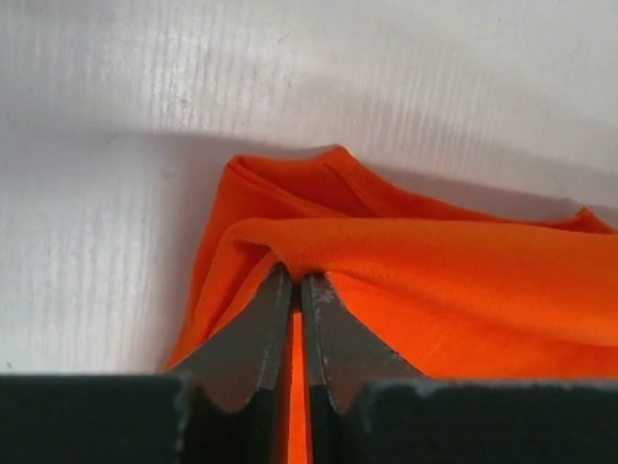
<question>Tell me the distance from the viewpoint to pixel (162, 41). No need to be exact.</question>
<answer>169 mm</answer>
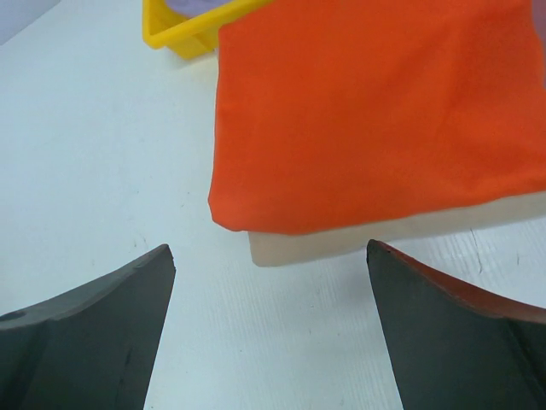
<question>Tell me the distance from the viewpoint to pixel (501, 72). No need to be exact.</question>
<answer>236 mm</answer>
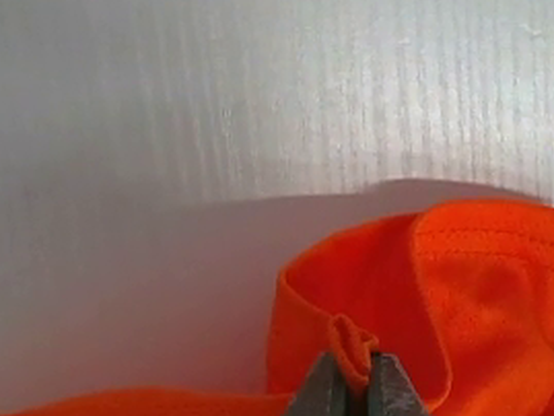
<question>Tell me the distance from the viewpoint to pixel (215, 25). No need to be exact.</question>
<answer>183 mm</answer>
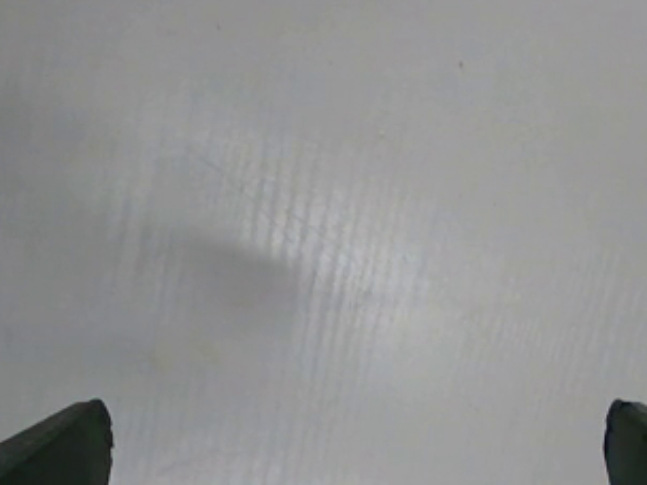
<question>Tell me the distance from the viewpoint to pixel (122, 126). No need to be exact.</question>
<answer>203 mm</answer>
